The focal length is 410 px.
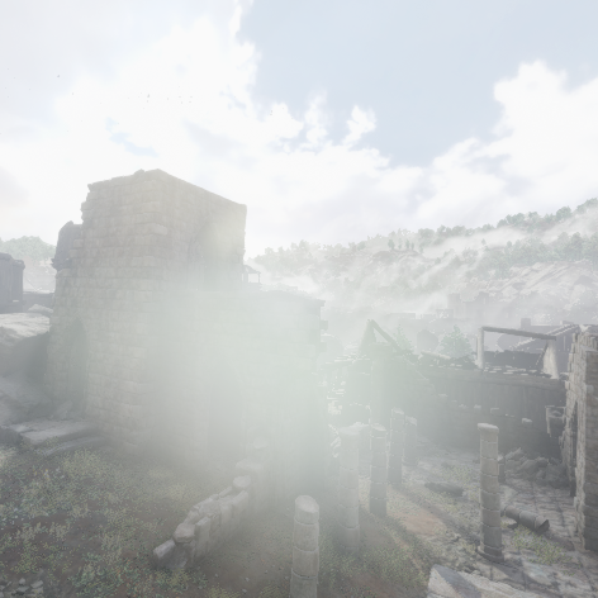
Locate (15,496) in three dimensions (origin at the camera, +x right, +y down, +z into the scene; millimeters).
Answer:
(-7357, 5066, 10343)

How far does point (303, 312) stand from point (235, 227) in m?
7.99

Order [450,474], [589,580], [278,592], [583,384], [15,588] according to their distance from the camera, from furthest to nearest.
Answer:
[450,474], [583,384], [589,580], [278,592], [15,588]

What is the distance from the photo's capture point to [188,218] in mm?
16129

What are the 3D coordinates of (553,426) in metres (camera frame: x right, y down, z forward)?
(13.48, 6.69, 24.03)

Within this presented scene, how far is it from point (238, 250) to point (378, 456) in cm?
1053

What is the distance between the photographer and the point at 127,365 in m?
14.7

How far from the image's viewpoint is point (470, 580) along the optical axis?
12.1m

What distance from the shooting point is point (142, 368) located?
14.4 meters

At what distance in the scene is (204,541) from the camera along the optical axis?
987 centimetres

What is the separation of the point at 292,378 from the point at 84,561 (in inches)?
269

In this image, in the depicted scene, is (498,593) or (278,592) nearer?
(278,592)

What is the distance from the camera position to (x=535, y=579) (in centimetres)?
1323

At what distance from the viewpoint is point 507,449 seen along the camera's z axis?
82.5 ft

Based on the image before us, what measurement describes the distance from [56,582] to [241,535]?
4591mm

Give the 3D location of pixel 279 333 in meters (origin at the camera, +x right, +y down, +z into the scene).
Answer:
(-0.70, 1.07, 13.21)

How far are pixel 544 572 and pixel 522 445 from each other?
1232cm

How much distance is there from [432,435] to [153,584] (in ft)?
69.2

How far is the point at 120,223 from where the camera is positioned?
15344 millimetres

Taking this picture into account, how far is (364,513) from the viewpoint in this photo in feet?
49.2

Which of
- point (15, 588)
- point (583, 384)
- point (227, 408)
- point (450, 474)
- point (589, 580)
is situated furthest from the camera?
point (450, 474)

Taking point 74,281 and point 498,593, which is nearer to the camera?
point 498,593

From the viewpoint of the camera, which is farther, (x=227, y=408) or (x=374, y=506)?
(x=227, y=408)
